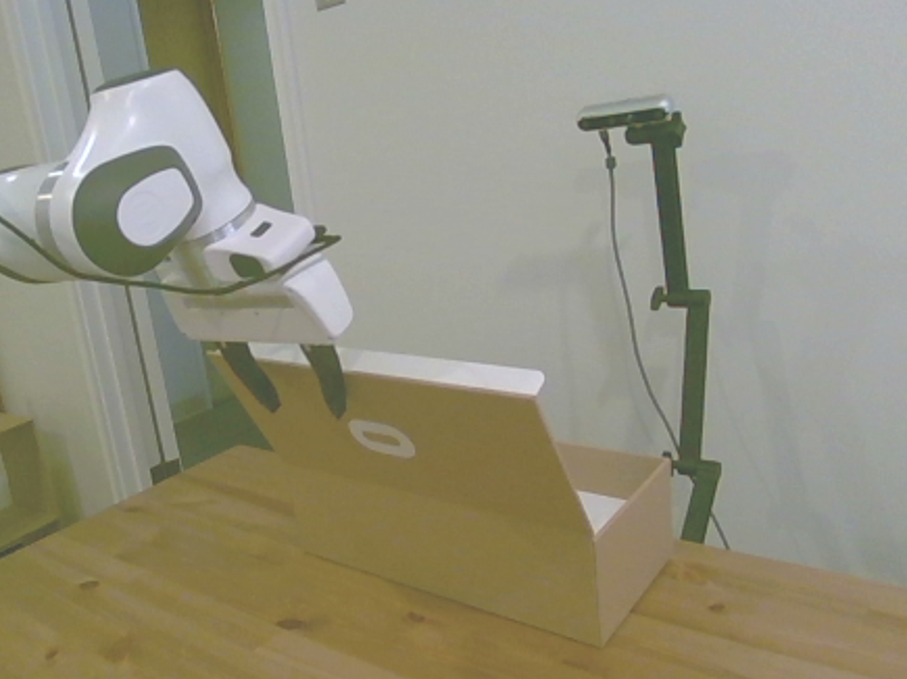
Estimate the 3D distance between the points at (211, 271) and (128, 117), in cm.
14.1
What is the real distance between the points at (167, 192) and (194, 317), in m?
0.201
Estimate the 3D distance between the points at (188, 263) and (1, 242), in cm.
14.5
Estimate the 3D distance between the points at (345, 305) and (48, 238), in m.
0.241
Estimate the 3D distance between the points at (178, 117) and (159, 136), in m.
0.023
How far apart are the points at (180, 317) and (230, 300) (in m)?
0.081
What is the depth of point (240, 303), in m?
0.743
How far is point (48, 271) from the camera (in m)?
0.644
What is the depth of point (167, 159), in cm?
61.2
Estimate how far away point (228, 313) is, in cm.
75.9
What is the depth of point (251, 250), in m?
0.667
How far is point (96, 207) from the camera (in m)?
0.578
